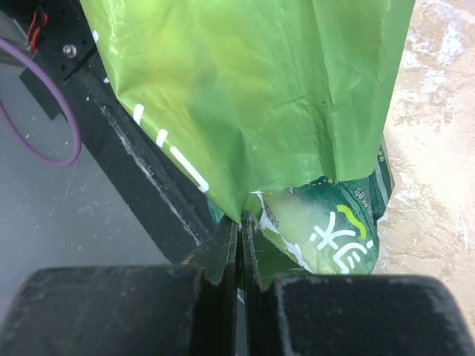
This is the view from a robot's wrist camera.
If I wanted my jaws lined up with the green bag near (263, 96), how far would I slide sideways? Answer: Right 1.0 cm.
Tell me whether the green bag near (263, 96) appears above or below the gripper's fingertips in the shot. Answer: Above.
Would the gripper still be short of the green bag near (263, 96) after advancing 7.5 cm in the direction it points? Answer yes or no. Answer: No.
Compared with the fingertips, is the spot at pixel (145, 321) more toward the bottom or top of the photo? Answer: Bottom.
